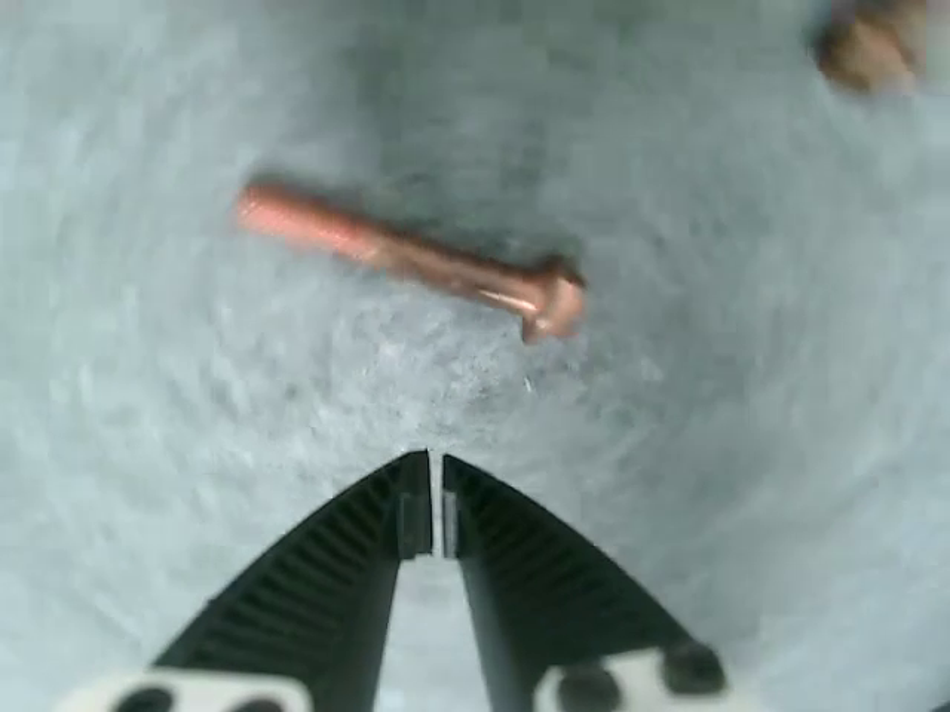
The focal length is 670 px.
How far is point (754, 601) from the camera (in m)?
0.21
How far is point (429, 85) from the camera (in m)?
0.13
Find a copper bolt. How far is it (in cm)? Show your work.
Position in the image: (545, 292)
Endpoints: (242, 224), (582, 309)
Size in the image = sqrt((582 - 242)^2 + (309 - 224)^2) = 350 px
Actual size ≈ 7.9 cm
Depth = focal length * actual size / size in the image = 670 * 7.9 / 350 = 15.1 cm
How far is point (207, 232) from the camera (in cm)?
14.6
